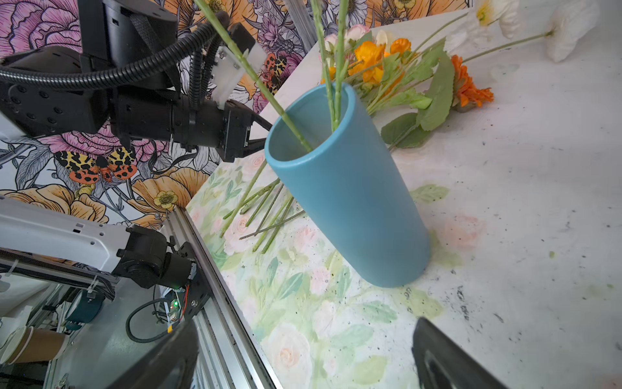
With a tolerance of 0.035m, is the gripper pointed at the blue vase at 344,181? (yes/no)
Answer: No.
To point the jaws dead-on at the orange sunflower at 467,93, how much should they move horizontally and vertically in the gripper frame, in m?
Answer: Right: 0.234m, then up: 0.082m.
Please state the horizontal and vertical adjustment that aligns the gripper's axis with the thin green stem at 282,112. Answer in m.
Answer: Left: 0.015m, then up: 0.072m.
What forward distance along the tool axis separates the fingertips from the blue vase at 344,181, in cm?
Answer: Approx. 6.5cm.
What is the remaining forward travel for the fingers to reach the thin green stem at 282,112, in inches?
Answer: Approx. 4.5in.
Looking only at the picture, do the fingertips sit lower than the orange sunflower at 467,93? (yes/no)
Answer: Yes.
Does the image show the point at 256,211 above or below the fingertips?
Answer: Above.
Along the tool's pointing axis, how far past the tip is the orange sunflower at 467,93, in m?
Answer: Approx. 0.277m.
